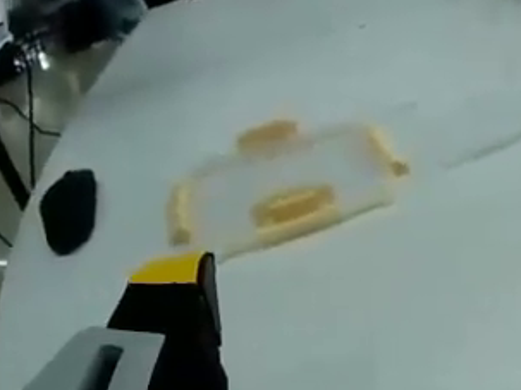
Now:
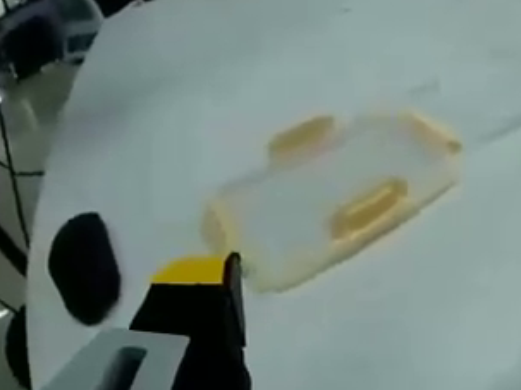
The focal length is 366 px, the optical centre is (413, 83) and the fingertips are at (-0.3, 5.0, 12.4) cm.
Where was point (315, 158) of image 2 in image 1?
[276, 157]
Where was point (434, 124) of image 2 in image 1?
[386, 144]
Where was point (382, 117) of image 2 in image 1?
[344, 129]
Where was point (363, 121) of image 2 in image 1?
[326, 130]
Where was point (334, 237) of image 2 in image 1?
[258, 226]
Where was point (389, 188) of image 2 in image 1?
[313, 192]
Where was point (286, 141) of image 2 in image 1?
[253, 137]
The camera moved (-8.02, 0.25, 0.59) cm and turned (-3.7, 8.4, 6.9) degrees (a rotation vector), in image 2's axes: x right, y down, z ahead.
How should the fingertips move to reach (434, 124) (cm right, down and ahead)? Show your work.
In image 1: (386, 144)
Lens distortion: small
Without the rotation = (386, 144) rotated by (3.7, -8.4, -6.9) degrees = (338, 127)
Disparity in x = 338 - 434 = -96 px
Pixels from centre = 338 - 413 = -75 px
Depth = (focal length × move right - pixels from centre × move ahead) / disparity = (366 × (-8.02) - (-75) × 0.59) / (-96) = (-2935.32 - (-44.25)) / (-96) = -2891.07 / (-96) = 30.1 cm
Right of the camera = (x - centre x) × depth / focal length = (434 - 413) × 30.1 / 366 = 1.7 cm
Down from the camera = (y - centre y) × depth / focal length = (124 - 83) × 30.1 / 366 = 3.4 cm
Offset = (right, down, depth) - fingertips = (1.7, 3.4, 30.1) - (-0.3, 5.0, 12.4) = (2.0, -1.6, 17.7) cm
Would closing now pinch that exact spot? no
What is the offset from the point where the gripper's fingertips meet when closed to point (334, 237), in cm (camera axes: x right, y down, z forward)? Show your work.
In image 1: (258, 226)
Lens distortion: too large to triangulate
Depth ≈ 20.8 cm
Right of the camera ≈ -4.9 cm
Down from the camera ≈ 9.5 cm
Offset = (right, down, depth) - fingertips = (-4.9, 9.5, 20.8) - (-0.3, 5.0, 12.4) = (-4.6, 4.5, 8.4) cm
Would closing now pinch that exact spot? no
